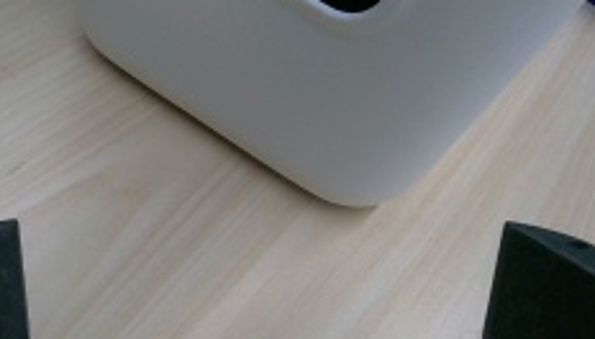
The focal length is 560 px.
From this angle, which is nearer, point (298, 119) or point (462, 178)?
point (298, 119)

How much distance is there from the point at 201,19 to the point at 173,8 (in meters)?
0.013

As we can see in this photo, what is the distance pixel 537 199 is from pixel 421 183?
0.193 ft

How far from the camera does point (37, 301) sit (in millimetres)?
170

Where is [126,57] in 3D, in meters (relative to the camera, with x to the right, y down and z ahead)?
(-0.073, -0.048, 0.234)

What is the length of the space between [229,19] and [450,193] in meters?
0.129

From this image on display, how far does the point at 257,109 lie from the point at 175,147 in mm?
39

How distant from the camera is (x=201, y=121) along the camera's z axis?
0.241 m

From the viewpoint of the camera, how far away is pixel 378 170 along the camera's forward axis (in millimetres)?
214

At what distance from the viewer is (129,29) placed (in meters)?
0.225

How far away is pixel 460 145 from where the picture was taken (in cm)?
28.8

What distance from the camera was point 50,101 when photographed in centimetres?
22.1

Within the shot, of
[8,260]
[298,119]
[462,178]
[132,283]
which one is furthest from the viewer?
[462,178]

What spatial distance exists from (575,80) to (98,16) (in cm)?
27.3

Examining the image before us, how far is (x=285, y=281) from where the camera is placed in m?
0.207

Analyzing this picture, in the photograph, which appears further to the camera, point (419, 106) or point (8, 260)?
point (419, 106)

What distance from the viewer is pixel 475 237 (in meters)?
0.252

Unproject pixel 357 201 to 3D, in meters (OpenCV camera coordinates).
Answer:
(0.023, 0.013, 0.227)

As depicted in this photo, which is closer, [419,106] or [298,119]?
[419,106]

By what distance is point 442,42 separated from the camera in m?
0.170

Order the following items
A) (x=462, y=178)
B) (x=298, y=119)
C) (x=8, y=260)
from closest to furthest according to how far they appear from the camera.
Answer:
(x=8, y=260), (x=298, y=119), (x=462, y=178)

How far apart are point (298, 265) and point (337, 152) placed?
4.5cm

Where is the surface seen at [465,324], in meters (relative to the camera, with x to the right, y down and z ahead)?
(0.063, 0.060, 0.222)
